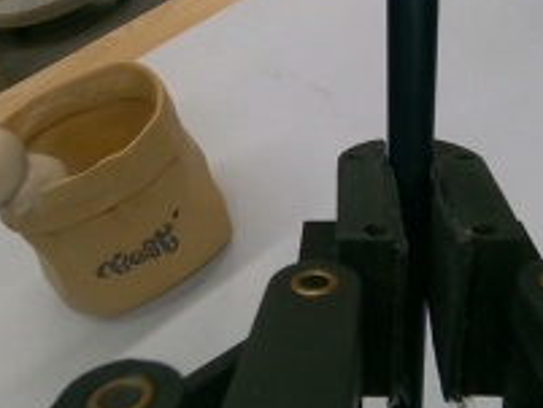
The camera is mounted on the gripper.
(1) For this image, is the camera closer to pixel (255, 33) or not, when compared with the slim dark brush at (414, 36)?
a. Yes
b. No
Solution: b.
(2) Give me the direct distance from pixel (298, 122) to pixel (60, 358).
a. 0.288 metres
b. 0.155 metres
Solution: b.
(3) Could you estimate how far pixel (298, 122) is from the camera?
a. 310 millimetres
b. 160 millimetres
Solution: a.
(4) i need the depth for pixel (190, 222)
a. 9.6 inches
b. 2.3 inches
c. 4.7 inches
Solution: a.
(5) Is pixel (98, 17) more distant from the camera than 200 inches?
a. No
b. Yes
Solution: a.
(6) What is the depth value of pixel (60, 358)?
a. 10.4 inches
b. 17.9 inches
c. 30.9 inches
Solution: a.
